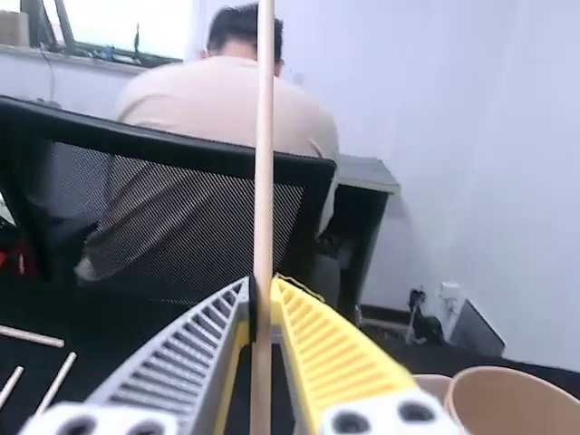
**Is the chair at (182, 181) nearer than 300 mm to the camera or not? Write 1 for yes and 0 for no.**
0

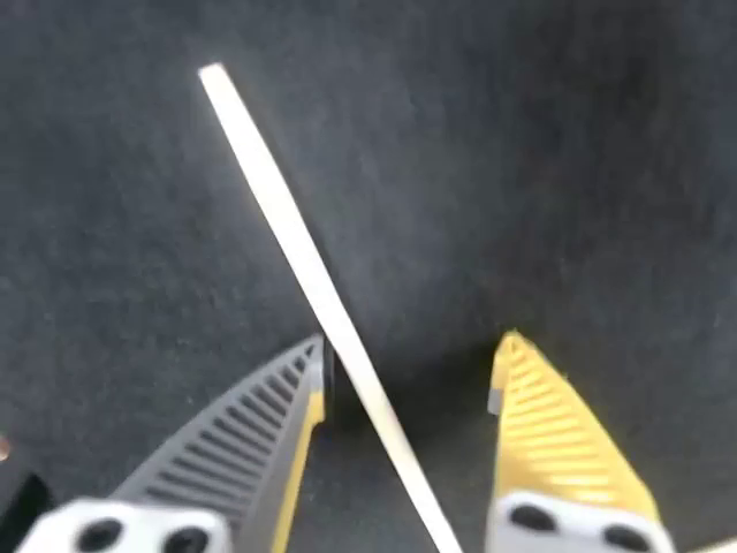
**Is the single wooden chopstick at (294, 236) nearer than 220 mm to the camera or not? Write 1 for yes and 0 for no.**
1

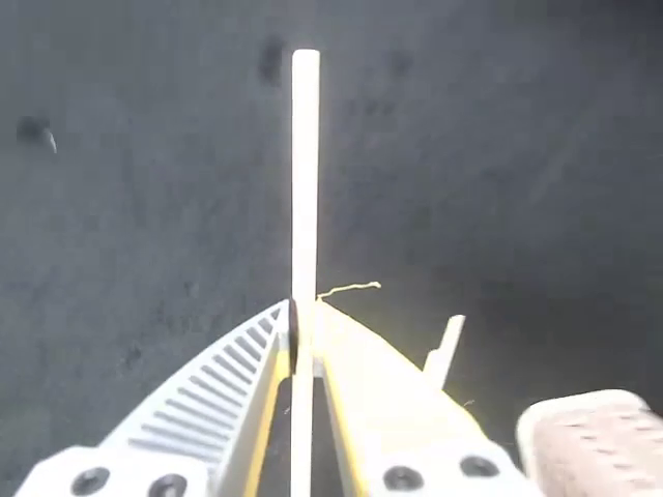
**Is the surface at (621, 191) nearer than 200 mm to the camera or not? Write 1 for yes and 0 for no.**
0

